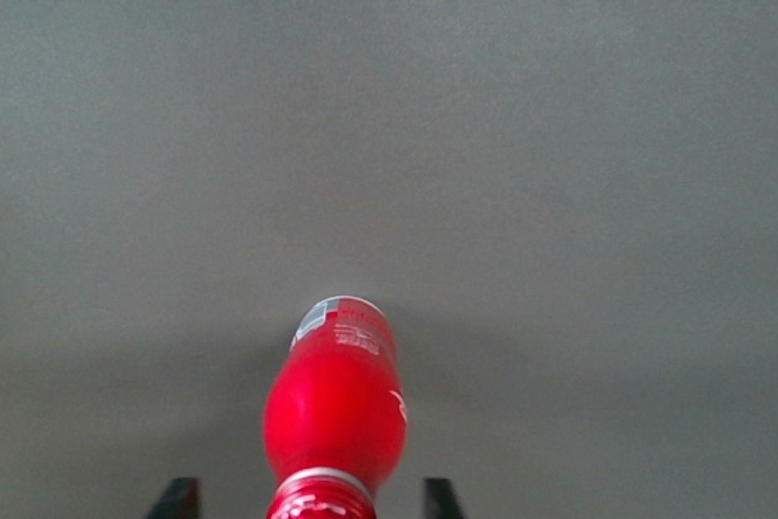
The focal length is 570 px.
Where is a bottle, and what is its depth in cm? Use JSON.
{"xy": [335, 413], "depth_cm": 17.5}
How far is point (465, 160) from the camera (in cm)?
28.7
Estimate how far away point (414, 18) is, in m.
0.274
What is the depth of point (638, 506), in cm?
32.3
